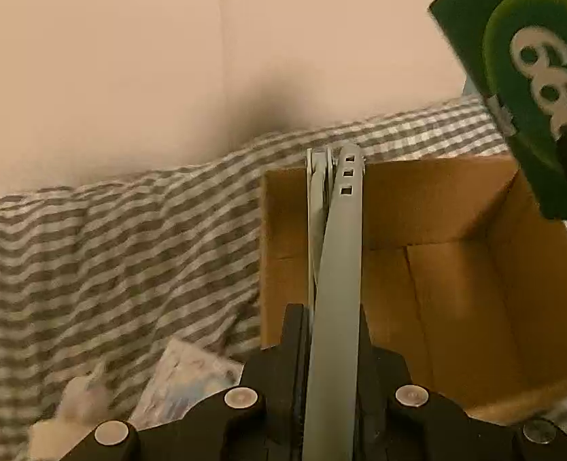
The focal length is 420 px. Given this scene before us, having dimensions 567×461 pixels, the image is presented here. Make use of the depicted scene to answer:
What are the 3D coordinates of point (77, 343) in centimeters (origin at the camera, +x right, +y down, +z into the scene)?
(-18.4, 10.1, 33.2)

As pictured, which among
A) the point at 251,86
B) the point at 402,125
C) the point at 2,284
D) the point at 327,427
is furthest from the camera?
the point at 402,125

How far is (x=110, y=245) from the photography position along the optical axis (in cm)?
37.3

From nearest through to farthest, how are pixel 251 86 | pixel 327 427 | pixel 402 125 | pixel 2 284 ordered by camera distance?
pixel 327 427, pixel 2 284, pixel 251 86, pixel 402 125

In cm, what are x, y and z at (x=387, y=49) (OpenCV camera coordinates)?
(11.9, -21.0, 44.5)

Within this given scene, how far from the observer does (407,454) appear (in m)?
0.07

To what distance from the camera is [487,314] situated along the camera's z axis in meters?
0.33

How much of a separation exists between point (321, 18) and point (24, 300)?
0.41m

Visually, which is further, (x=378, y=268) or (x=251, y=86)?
(x=251, y=86)

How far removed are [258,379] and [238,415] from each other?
0.01 m

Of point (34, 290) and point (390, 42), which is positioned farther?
point (390, 42)

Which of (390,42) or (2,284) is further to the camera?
(390,42)

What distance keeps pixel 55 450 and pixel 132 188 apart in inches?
10.58

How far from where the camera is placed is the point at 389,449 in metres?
0.07

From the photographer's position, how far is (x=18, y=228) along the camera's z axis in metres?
0.37

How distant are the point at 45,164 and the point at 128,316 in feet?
0.64

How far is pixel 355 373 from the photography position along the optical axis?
82 mm

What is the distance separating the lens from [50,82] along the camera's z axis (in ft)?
1.12

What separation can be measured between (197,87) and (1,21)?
21.6cm

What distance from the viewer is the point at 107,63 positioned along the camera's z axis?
353mm

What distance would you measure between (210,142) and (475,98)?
368 millimetres

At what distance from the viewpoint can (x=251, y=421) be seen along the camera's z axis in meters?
0.07

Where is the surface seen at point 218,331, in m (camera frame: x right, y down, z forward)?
(-0.055, 0.084, 0.339)
